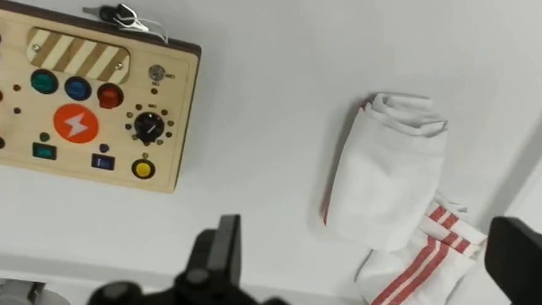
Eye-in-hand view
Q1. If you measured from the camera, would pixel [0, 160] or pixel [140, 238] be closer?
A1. That would be pixel [0, 160].

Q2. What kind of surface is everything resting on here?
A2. A plain white surface

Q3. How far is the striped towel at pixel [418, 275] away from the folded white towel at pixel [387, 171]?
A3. Estimated: 17.3 centimeters.

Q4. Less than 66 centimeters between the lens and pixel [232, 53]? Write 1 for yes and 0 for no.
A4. 1

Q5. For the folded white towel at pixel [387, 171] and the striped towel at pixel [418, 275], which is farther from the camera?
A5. The striped towel, I'd say.

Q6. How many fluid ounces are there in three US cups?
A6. Three US cups hold 24 US fluid ounces.

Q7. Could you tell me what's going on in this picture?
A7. A panel fitted with colorful buttons, switches and a black knob sits at the upper left, with a key near its top edge. To the right are a bundled white cloth and another cloth with red stripes. Black gripper parts poke into view along the bottom and right edges.

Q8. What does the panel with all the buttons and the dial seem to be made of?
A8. It looks like it is made of light-colored wood.

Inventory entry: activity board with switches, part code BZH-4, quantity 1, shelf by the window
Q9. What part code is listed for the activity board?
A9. The part code listed is BZH-4.

